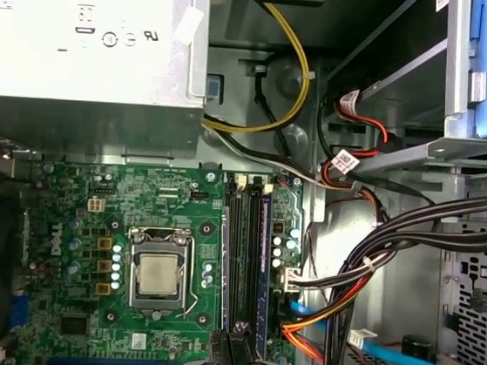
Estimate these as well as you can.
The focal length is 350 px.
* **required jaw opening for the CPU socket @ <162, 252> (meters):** 0.05
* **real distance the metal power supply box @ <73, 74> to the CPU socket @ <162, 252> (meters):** 0.17
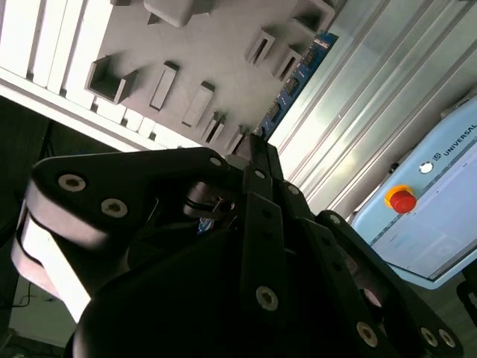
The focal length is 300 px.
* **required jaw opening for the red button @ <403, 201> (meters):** 0.03
